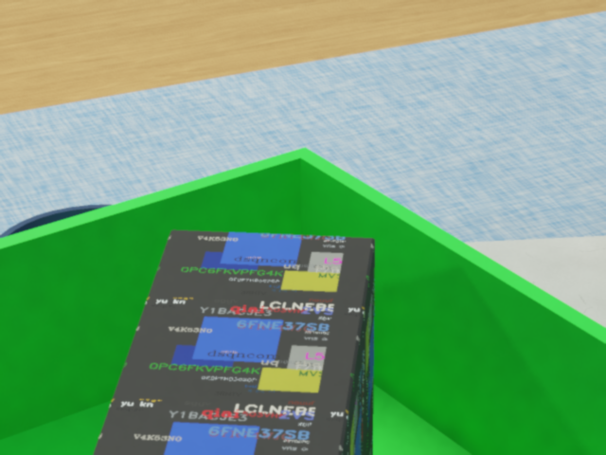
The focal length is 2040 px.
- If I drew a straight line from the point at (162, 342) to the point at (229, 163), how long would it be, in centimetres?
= 33.8
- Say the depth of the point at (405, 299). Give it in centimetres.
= 69.7
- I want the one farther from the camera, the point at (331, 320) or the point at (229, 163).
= point at (229, 163)
